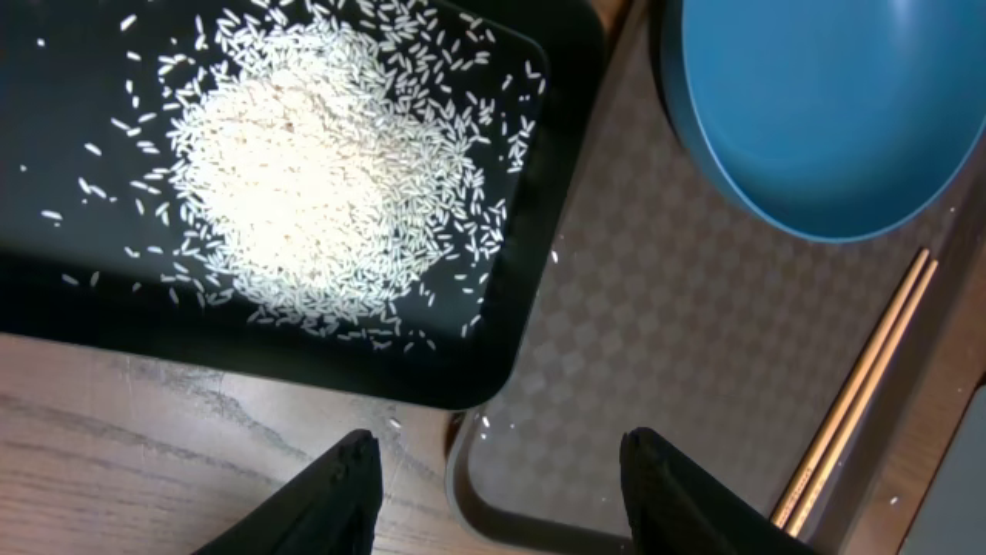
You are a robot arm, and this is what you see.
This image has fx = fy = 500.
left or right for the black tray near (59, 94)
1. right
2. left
2

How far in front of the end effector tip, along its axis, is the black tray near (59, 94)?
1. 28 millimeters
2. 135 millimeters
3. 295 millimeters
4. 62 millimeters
2

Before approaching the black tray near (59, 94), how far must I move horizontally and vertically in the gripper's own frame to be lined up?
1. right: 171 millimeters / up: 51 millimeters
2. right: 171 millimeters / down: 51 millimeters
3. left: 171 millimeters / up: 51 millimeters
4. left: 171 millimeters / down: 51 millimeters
3

